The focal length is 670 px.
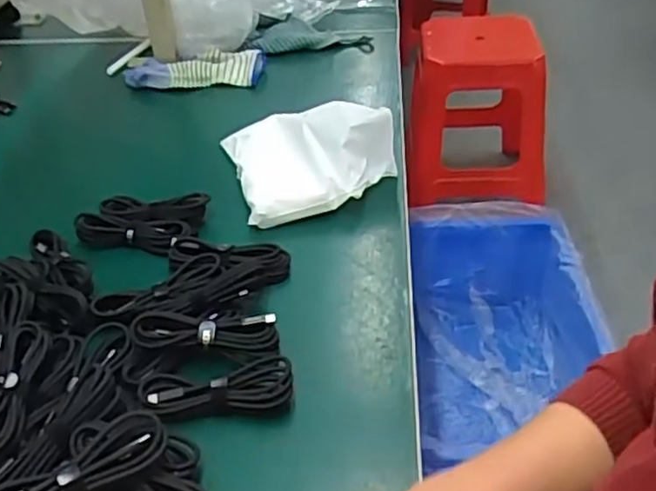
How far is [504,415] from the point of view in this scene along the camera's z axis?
1.365 meters

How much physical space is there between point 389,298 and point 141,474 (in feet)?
0.833

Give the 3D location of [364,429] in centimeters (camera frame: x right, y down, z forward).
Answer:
(3.1, 15.8, 57.0)

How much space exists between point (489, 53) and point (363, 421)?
1.421 m

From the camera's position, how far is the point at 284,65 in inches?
38.96

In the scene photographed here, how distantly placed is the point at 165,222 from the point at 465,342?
1032 millimetres

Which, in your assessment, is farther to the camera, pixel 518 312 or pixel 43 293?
pixel 518 312

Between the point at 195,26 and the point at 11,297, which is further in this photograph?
the point at 195,26

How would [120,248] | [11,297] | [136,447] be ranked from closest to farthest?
[136,447], [11,297], [120,248]

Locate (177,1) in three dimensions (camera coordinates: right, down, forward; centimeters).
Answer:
(-21.0, -34.0, 92.9)

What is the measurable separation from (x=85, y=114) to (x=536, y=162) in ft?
4.483

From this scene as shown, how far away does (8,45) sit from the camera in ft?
3.448

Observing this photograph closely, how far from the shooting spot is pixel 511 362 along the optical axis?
1.486 m

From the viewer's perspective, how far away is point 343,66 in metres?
0.999

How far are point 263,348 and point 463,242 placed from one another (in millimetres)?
1098

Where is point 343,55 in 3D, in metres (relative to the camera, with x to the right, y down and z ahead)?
(0.024, -0.293, 1.022)

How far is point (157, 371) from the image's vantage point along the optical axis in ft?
1.647

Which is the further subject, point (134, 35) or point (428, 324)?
point (428, 324)

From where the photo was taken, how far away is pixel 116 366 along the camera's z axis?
51.9 cm

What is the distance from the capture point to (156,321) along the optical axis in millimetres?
518

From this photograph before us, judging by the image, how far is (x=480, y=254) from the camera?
1573mm

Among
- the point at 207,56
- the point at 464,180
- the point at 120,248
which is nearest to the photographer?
the point at 120,248

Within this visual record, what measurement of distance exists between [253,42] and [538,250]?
90.6 cm
